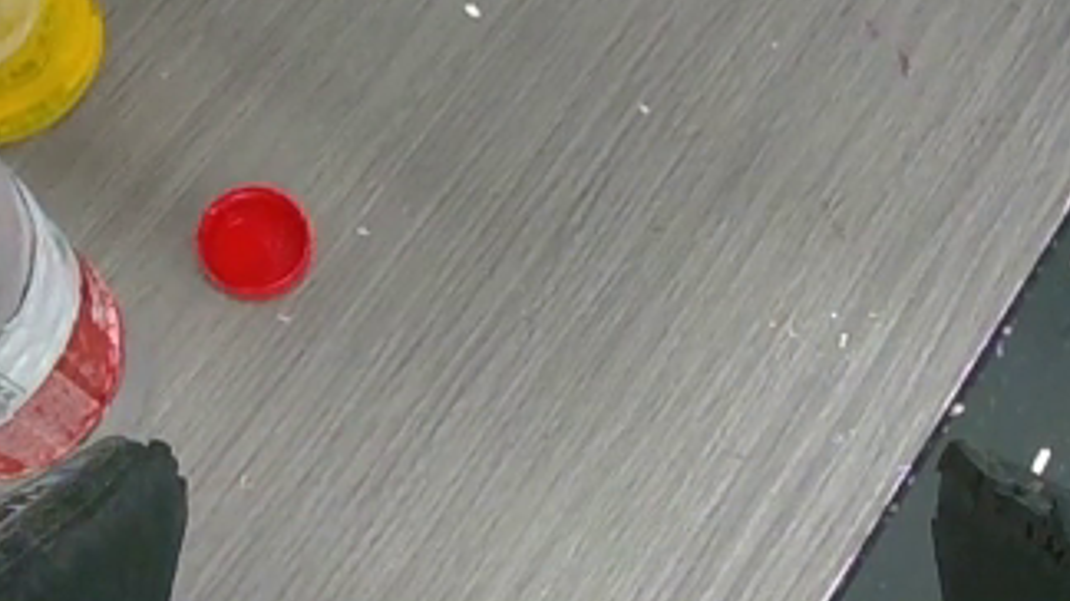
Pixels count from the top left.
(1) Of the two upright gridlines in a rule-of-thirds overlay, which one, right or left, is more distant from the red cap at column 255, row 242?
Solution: right
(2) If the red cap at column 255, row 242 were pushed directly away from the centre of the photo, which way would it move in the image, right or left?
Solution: left
